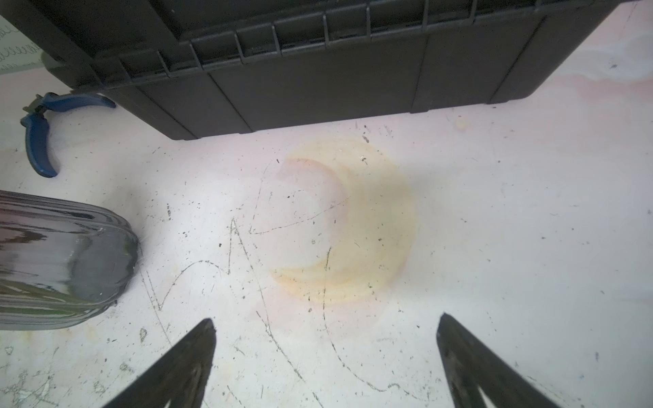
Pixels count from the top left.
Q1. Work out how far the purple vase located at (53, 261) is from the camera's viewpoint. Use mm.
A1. 171 millimeters

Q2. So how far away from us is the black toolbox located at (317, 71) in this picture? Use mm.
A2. 176 millimeters

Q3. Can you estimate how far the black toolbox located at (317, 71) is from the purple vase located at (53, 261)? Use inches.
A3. 9.5 inches

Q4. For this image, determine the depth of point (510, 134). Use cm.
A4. 20.7 centimeters

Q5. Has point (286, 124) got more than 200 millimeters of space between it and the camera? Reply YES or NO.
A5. YES

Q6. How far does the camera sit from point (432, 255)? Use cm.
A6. 18.6 centimeters

